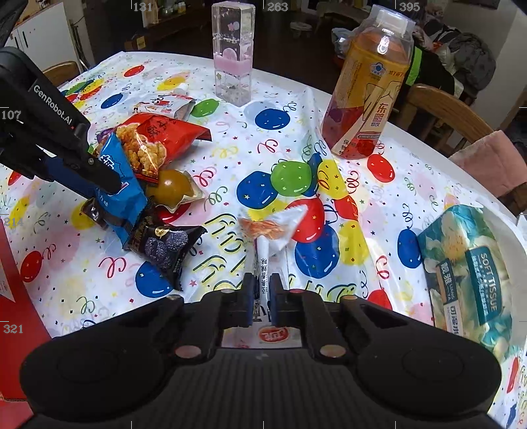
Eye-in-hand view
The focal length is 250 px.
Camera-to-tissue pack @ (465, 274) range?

152 millimeters

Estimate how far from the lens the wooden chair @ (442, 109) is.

441 millimeters

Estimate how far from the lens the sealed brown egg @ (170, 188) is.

209 millimeters

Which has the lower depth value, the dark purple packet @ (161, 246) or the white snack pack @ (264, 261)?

The white snack pack

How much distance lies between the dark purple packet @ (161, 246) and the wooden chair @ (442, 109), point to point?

656 millimeters

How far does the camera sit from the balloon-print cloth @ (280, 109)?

321 millimeters

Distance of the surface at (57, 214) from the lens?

213 millimeters

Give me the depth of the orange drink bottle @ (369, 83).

193 millimeters

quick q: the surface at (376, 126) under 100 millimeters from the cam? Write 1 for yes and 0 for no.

0

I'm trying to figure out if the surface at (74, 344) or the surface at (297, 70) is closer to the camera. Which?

The surface at (74, 344)

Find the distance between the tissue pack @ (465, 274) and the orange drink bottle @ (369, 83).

194 millimeters

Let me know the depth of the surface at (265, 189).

248 millimeters

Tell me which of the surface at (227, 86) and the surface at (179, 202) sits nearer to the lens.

The surface at (179, 202)

